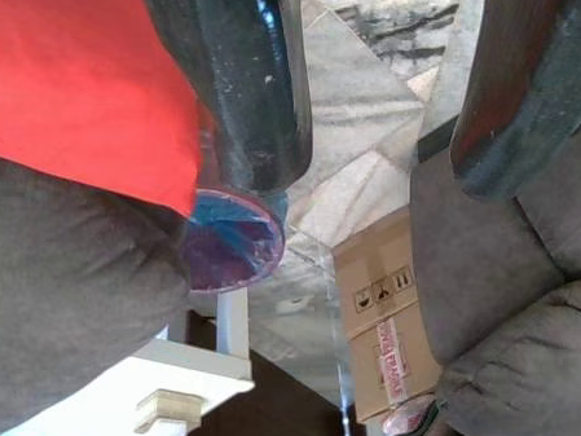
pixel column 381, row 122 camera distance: 99.5 centimeters.
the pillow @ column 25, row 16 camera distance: 31.7 centimeters.
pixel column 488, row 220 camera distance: 80.5 centimeters.
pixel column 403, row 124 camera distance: 100.3 centimeters.
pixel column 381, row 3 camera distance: 80.6 centimeters.
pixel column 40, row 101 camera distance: 33.2 centimeters.
